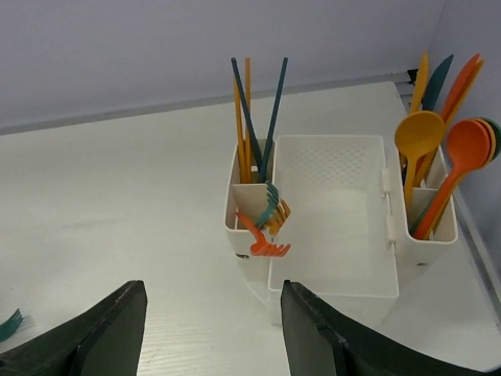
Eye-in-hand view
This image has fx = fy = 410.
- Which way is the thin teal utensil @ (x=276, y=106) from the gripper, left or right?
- right
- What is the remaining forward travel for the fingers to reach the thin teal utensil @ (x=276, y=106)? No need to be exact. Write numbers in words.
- two hundred eighty-nine millimetres
